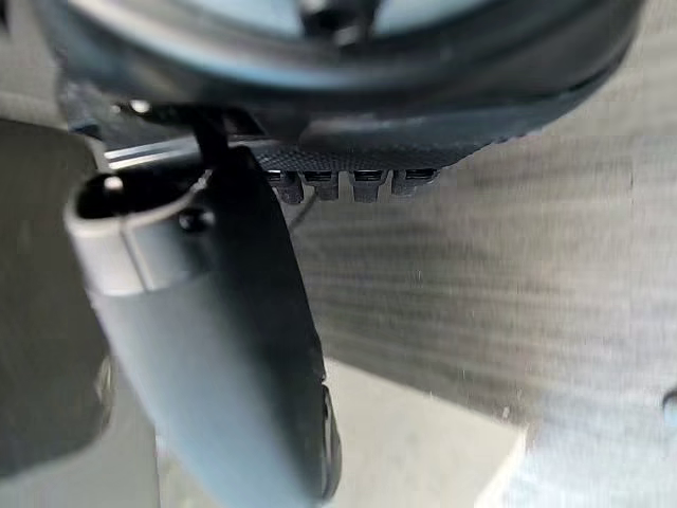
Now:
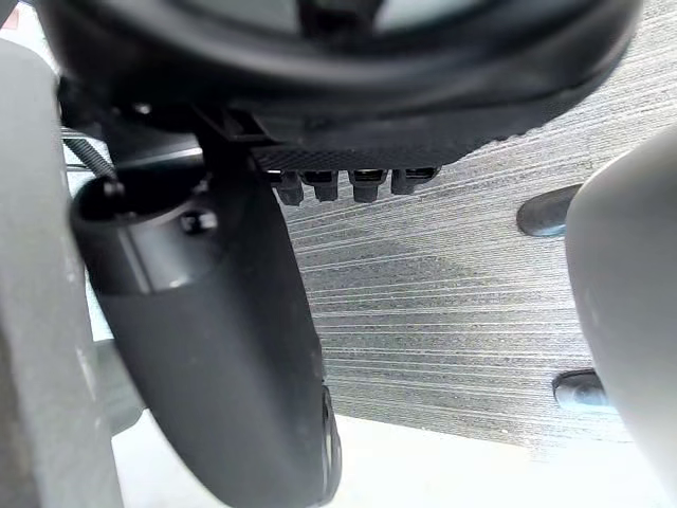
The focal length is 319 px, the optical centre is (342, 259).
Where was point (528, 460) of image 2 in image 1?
[525, 444]
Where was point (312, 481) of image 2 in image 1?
on the gripper
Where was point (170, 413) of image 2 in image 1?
on the gripper
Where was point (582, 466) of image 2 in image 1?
[578, 459]
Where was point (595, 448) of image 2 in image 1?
[593, 444]
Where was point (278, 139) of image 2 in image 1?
on the gripper
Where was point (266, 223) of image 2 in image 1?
on the gripper
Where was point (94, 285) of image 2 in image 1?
on the gripper
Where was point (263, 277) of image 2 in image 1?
on the gripper
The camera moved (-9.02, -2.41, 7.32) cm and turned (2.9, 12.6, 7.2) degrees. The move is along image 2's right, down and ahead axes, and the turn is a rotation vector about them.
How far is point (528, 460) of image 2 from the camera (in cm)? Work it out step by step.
Match in image 1: (525, 444)
Lens distortion: small
Without the rotation = (525, 444) rotated by (-2.9, -12.6, -7.2) degrees = (465, 427)
Parallax in x = 465 − 528 = -63 px
Pixels from centre = 465 − 342 = 123 px
Depth = (focal length × move right − pixels from centre × move ahead) / parallax = (319 × (-9.02) − 123 × 7.32) / (-63) = (-2877.38 − 900.36) / (-63) = -3777.74 / (-63) = 60.0 cm
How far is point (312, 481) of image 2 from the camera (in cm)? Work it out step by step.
Match in image 1: it moves with the camera, so can't triangulate
Estimated depth ≈ 8.7 cm
